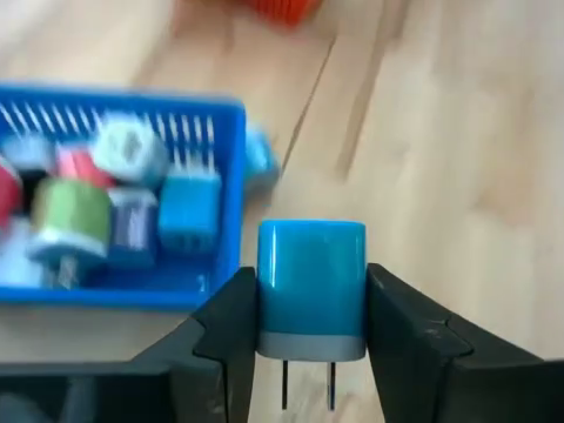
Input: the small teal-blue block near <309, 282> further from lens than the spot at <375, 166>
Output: no
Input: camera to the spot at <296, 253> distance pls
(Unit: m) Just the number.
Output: 0.091
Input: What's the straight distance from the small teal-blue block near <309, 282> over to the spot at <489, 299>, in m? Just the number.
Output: 0.193
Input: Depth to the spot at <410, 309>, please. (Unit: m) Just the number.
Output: 0.077
